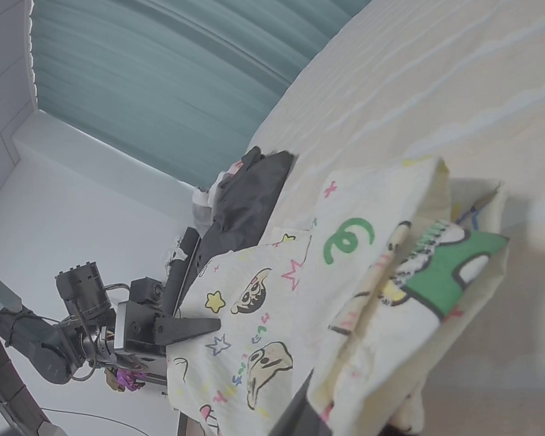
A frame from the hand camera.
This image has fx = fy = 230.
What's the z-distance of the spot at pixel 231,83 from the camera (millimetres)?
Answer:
around 1635 mm
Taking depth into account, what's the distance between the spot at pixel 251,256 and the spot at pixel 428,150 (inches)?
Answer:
around 7.0 in
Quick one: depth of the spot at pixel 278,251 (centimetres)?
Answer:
around 21.1 cm
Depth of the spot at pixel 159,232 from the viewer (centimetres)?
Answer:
around 248.5 cm
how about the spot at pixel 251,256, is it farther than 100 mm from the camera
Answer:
yes
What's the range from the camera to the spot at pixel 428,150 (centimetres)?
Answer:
around 14.6 cm
